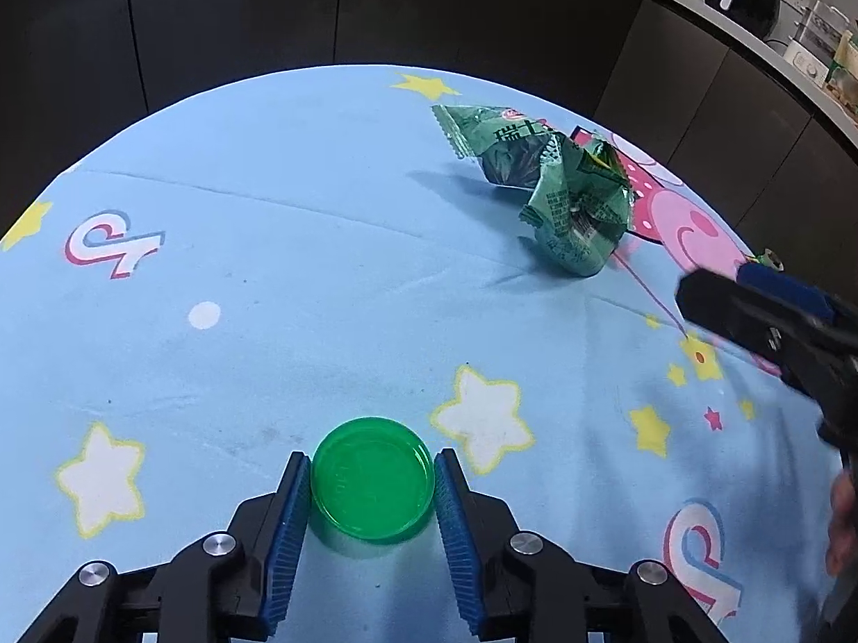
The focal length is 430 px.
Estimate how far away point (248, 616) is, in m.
0.061
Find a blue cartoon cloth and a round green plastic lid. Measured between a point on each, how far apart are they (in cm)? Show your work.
Blue cartoon cloth: pixel (282, 258), depth ~ 17.4 cm
Round green plastic lid: pixel (371, 468), depth ~ 12.4 cm
Offset in the image plane ~ 8.5 cm
Depth offset = 17.4 - 12.4 = 5.0 cm
Straight-line distance = sqrt(offset in the image plane**2 + depth offset**2) = sqrt(8.5**2 + 5.0**2) = 9.9 cm
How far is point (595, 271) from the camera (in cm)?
19.2
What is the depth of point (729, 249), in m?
0.231
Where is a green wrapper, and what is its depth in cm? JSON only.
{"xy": [579, 205], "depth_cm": 19.6}
